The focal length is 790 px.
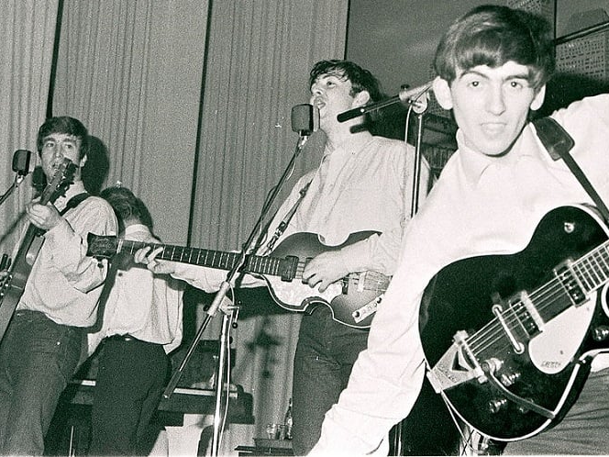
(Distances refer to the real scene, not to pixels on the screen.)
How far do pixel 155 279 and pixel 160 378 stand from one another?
2.03ft

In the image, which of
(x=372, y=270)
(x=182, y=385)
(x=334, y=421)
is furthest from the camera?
(x=182, y=385)

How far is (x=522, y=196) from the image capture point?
206cm

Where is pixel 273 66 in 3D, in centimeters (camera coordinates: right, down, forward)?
(-29, -151, 741)

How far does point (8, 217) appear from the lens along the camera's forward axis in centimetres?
587

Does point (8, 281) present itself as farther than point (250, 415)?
No

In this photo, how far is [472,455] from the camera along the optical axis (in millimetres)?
4292

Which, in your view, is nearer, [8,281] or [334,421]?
[334,421]

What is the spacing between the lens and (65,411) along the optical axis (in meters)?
4.90

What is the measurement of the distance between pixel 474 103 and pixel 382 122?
513 centimetres

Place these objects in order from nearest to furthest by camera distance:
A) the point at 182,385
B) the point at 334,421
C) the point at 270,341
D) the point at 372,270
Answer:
the point at 334,421, the point at 372,270, the point at 182,385, the point at 270,341

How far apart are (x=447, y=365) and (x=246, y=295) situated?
15.5 feet

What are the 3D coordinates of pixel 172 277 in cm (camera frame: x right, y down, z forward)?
(-72, 27, 435)

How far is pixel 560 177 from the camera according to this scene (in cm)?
201

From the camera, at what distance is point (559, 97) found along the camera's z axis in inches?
244

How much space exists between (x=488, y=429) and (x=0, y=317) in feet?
8.97

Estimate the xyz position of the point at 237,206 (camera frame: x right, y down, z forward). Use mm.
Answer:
(-598, -191, 7063)

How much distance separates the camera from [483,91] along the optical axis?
6.66 ft

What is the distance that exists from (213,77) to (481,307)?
5431mm

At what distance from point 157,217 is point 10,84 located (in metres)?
1.51

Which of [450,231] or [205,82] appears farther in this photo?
[205,82]

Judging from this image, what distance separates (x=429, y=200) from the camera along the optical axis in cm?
222

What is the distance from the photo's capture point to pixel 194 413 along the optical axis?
4896 millimetres
